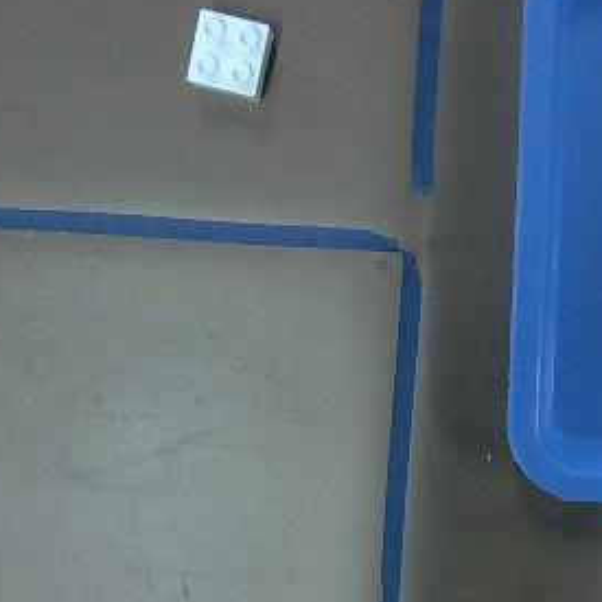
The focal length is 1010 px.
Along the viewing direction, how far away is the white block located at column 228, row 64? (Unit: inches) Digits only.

18.2

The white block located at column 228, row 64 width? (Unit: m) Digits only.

0.035

